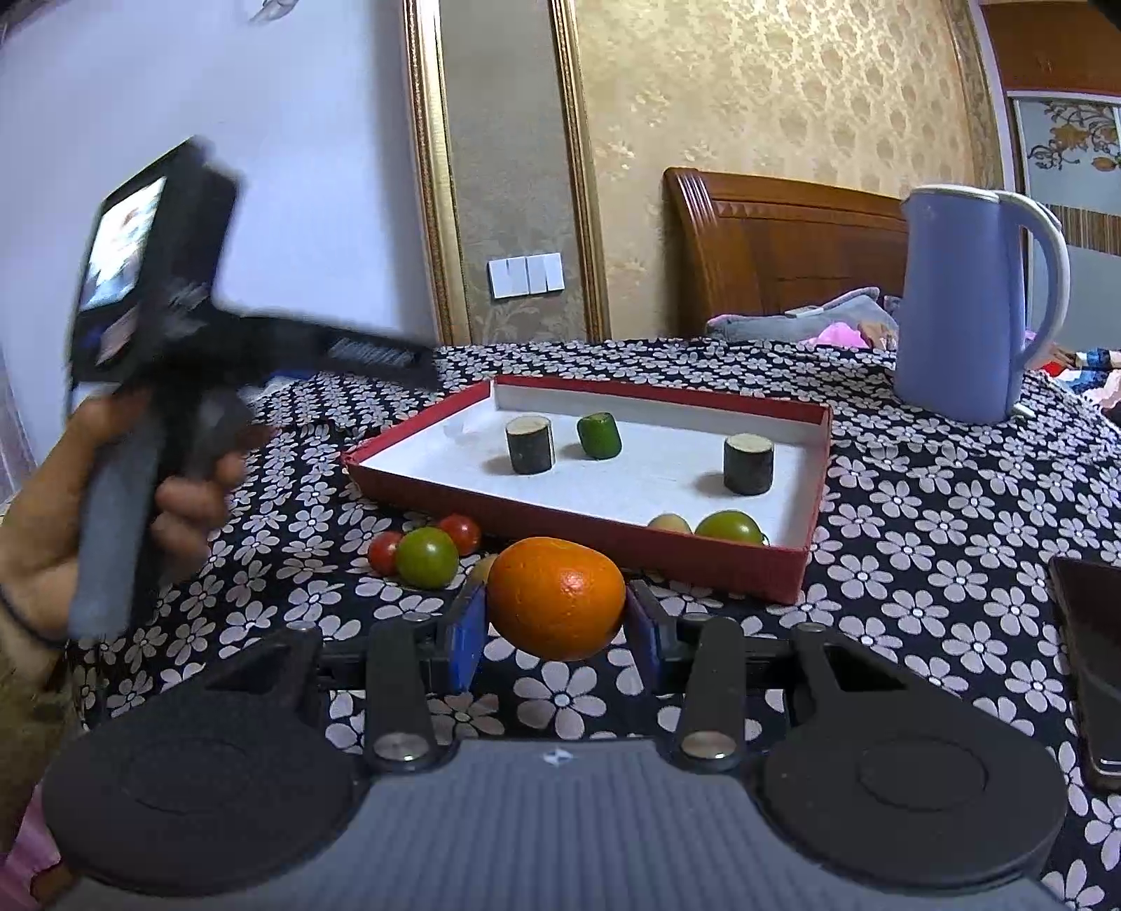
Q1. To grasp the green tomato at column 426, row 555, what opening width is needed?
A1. 3.4 cm

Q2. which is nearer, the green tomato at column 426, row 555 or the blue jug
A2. the green tomato

